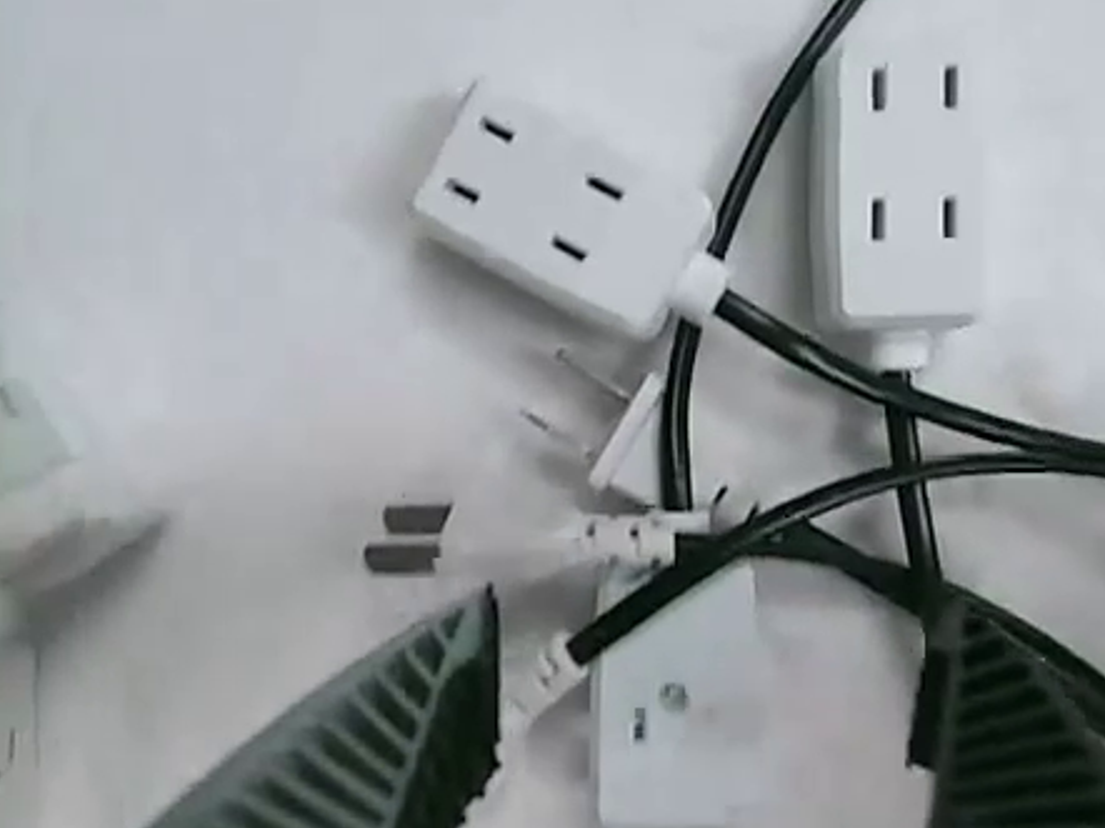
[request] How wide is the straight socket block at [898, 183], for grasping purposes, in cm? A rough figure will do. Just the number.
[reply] 3
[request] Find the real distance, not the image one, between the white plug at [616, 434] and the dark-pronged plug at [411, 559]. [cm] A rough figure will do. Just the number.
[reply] 4
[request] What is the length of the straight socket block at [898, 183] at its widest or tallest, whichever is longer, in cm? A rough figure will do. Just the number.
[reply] 5
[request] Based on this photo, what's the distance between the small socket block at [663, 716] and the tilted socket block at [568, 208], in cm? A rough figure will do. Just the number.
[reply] 9
